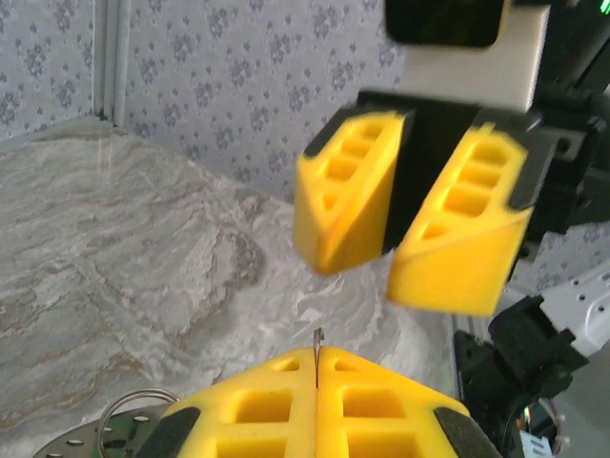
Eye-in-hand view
Q1. What distance separates point (x=67, y=264) from the camera? I need it in centimeters. Format: JSON
A1. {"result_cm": 42.1}

Q2. What distance separates point (x=355, y=431) from the camera? I need it in centimeters. Format: JSON
A2. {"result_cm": 5.8}

Q3. What distance separates point (x=415, y=305) from the camera? I need it in centimeters. Format: JSON
A3. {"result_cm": 9.5}

Q4. What distance separates point (x=333, y=416) from the camera? I need it in centimeters. Format: JSON
A4. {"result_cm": 6.1}

Q5. What distance separates point (x=560, y=389) from the camera? I need it in centimeters. Format: JSON
A5. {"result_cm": 39.4}

Q6. What distance separates point (x=266, y=207) from the camera? I need it in centimeters. Format: JSON
A6. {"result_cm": 65.1}

